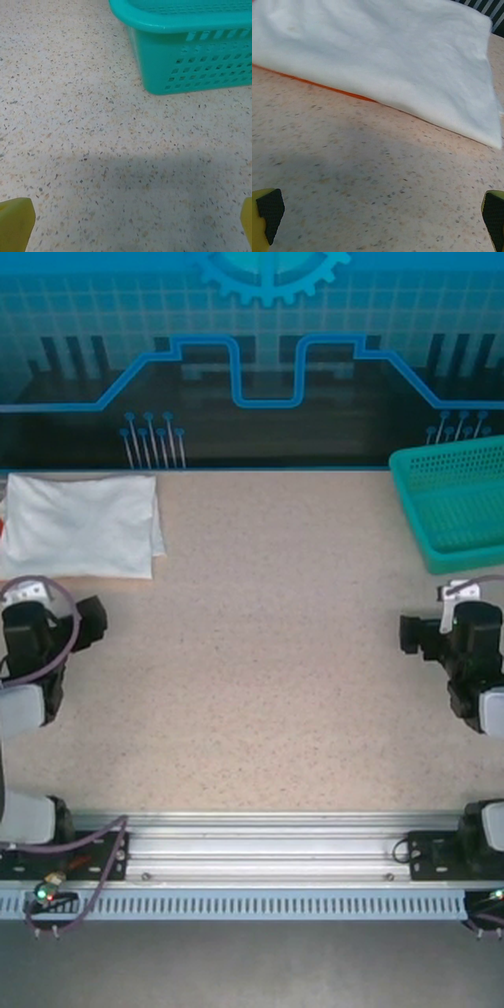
With respect to the gripper tips, the lateral displacement of the teal basket seen at (219,59) is 2.8in to the right.
Along where the gripper points, the separation between its tips and the teal basket seen at (219,59) is 4.6in.
